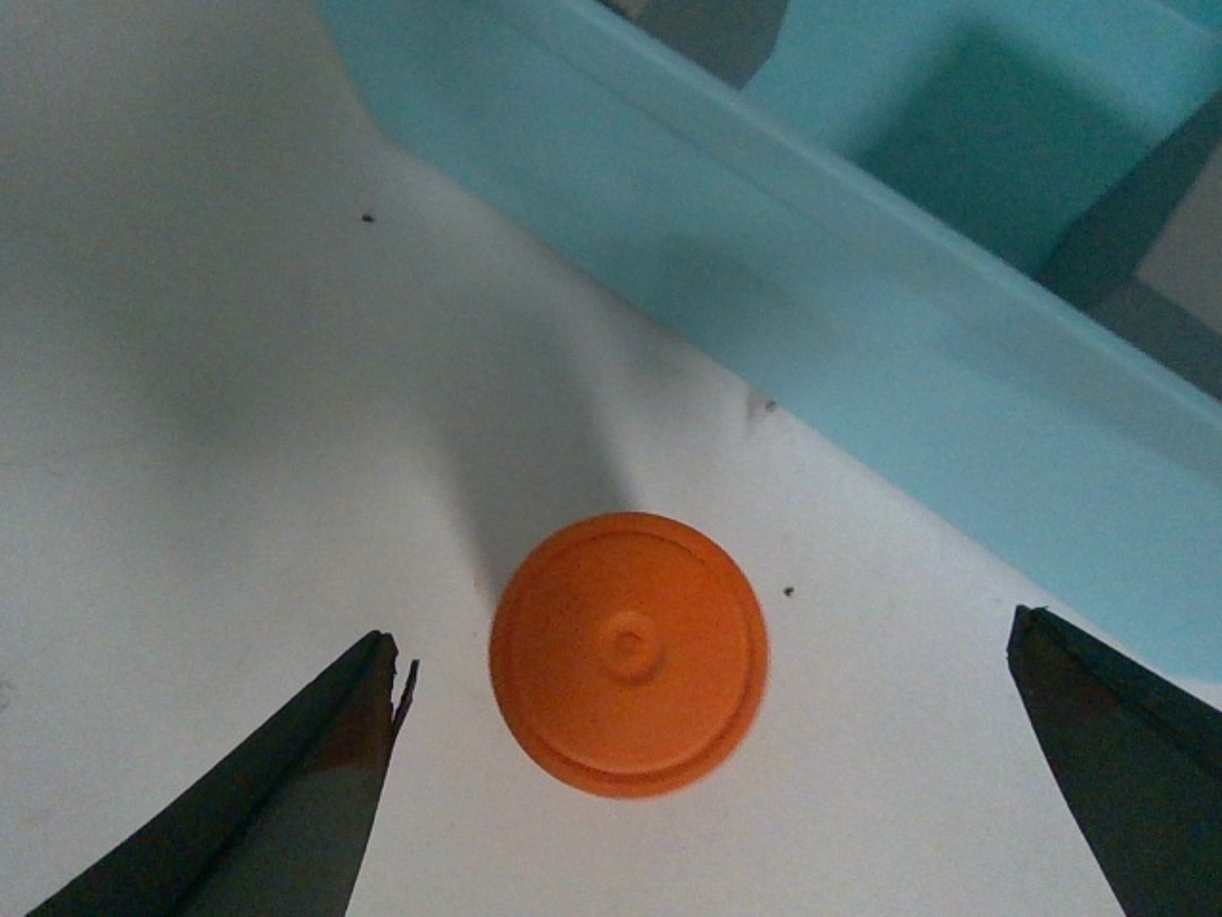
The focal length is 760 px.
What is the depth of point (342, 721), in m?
0.083
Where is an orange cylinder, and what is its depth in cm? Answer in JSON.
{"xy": [629, 652], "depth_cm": 12.4}
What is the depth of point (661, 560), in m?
0.128
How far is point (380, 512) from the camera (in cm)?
20.7
